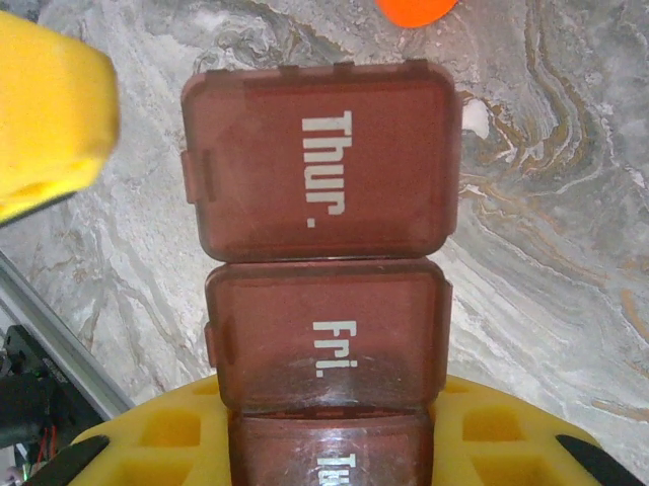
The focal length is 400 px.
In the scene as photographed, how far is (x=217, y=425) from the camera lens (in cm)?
7.2

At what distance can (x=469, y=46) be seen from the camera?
20.6cm

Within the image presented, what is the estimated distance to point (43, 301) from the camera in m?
0.415

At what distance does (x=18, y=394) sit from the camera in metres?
0.371

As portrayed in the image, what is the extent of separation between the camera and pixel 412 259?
6.3 cm

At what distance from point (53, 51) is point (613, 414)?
22.2cm

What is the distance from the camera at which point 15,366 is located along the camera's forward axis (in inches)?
16.28

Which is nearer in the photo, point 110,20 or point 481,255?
point 481,255

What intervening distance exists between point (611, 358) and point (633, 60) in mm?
129

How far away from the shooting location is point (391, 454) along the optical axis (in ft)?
0.232

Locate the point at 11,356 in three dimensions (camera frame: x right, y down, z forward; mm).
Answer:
(-336, 122, 419)

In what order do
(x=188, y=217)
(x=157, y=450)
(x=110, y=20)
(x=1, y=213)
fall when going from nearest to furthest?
(x=157, y=450)
(x=1, y=213)
(x=188, y=217)
(x=110, y=20)

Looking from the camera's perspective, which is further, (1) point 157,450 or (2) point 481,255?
(2) point 481,255

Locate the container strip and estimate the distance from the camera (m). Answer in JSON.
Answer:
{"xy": [319, 182], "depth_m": 0.059}

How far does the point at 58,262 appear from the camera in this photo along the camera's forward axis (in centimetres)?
40.2

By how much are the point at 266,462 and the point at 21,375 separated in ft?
1.450

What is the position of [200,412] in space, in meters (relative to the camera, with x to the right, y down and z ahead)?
(-0.023, 0.031, 0.072)

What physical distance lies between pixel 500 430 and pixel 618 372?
0.134m
